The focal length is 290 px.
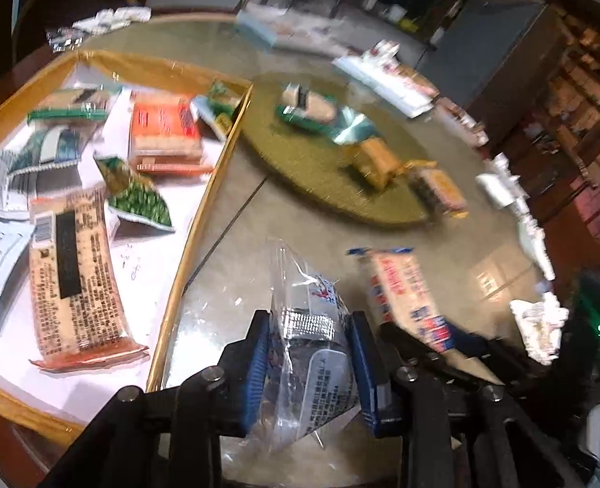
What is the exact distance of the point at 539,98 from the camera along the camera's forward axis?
4.324 ft

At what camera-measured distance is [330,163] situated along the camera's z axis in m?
0.33

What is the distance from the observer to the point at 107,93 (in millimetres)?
210

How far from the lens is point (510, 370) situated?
15.0 centimetres

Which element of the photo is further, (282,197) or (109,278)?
(282,197)

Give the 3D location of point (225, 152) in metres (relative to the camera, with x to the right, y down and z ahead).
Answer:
(-0.053, -0.064, 0.194)

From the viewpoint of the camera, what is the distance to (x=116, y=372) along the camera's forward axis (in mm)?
123

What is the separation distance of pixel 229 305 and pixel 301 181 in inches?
5.74

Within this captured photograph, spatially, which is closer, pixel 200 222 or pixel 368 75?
pixel 200 222

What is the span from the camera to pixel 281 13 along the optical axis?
0.47m

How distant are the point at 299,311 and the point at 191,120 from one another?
0.20 metres

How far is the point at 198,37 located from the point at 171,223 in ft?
1.68

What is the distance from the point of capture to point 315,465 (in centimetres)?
16.3

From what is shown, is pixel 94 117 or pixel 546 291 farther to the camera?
pixel 546 291

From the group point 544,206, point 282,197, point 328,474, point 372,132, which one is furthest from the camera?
point 544,206

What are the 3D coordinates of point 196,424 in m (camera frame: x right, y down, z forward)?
(-0.026, 0.044, 0.058)

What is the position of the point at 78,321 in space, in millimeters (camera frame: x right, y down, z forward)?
(-113, 39, 113)

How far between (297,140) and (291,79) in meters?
0.18

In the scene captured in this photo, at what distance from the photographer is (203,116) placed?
232mm

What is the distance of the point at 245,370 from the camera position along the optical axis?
0.274 feet

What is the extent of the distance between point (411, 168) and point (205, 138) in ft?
0.87

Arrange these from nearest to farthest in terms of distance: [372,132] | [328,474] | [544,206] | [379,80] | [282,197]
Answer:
[328,474]
[282,197]
[372,132]
[379,80]
[544,206]

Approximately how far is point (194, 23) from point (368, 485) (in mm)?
841
